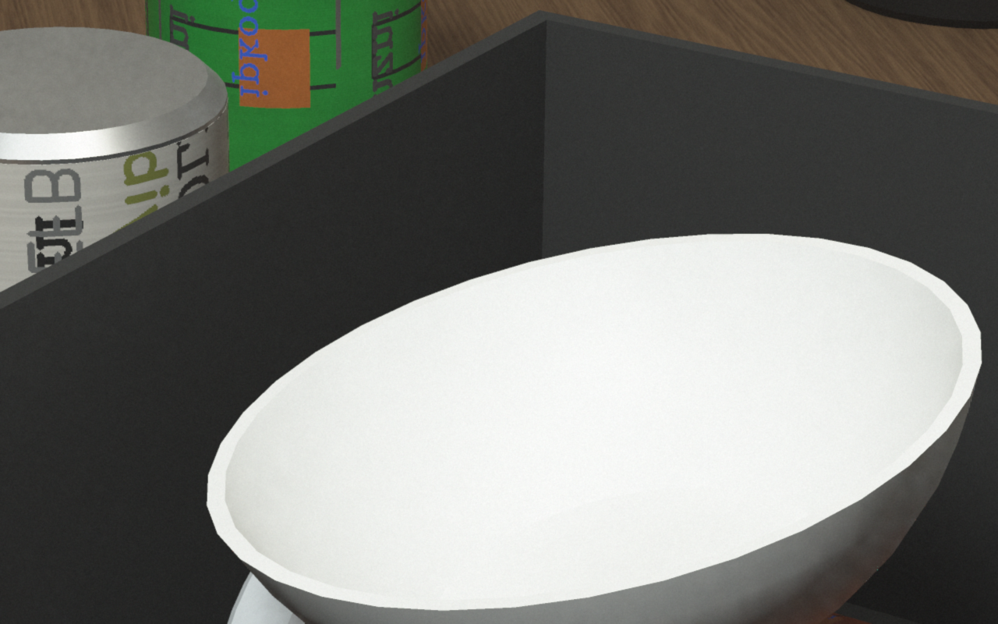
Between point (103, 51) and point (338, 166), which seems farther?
point (103, 51)

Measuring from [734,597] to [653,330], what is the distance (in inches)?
4.44

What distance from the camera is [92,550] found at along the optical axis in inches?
24.37

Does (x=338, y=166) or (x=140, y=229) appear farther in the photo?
(x=338, y=166)

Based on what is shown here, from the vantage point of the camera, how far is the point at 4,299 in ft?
1.912

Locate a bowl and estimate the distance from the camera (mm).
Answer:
(609,441), 610 mm

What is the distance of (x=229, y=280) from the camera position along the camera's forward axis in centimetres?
63.8

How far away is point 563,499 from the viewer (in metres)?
0.606

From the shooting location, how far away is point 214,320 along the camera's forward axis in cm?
63.7

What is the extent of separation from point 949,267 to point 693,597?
0.664 feet

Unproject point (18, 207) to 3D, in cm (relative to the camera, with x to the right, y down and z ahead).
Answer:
(-9.7, -2.1, 68.6)

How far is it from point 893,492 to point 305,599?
92 mm

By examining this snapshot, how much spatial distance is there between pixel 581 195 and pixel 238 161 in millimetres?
186

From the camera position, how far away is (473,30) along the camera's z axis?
1.082 meters

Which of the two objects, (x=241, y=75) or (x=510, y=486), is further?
(x=241, y=75)

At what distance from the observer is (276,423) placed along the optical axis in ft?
1.928

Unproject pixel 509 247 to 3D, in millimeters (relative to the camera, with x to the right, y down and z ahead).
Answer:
(2, -14, 730)

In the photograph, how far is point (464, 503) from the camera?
60.2 cm
